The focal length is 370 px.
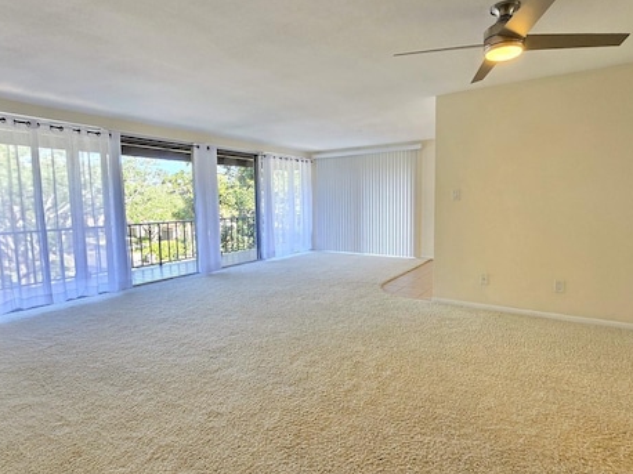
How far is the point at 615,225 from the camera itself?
3250 millimetres

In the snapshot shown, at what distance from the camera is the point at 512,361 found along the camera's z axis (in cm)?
269

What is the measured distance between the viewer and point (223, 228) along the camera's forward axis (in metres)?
6.92

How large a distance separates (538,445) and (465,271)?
242cm

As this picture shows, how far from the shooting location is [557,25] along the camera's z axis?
7.79 ft

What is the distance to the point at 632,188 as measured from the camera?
3159mm

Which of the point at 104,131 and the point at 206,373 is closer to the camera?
the point at 206,373

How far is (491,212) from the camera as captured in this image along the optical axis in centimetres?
382

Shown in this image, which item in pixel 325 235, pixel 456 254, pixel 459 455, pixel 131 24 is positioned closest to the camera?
pixel 459 455

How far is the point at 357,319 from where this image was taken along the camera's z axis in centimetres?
366

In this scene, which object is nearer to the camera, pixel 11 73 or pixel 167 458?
pixel 167 458

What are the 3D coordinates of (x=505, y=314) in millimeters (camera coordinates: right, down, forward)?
(1925, 787, 3755)

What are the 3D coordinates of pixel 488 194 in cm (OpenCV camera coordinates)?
(179, -44, 382)

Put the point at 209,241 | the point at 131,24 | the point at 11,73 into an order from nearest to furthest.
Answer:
1. the point at 131,24
2. the point at 11,73
3. the point at 209,241

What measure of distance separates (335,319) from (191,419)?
1855 mm

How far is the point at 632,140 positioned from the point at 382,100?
2.30 metres

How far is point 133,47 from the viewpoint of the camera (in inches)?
103

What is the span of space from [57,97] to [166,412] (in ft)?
11.5

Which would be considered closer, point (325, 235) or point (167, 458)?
point (167, 458)

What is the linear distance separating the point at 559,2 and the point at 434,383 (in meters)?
2.38

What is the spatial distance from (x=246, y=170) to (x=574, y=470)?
6.34 metres

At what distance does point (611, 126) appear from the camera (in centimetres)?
320

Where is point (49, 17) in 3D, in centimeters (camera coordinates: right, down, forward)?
(-157, -129, 218)
